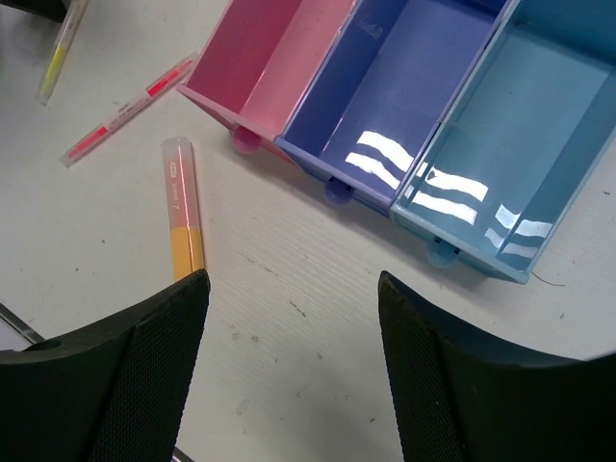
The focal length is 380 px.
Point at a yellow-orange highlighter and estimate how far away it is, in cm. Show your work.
Location: (187, 241)
Opposite edges: (169, 209), (198, 206)
Size in the image = sqrt((198 - 169)**2 + (209 - 206)**2) = 29 px
Real size ~ 2.2 cm
Distance = focal length * real size / size in the image = 380 * 2.2 / 29 = 28.8 cm
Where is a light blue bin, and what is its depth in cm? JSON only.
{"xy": [501, 172], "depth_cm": 25.0}
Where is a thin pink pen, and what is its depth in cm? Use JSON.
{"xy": [169, 79], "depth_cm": 31.2}
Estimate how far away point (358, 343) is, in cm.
26.5
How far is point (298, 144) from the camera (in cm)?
23.7
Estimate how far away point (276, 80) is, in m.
0.291
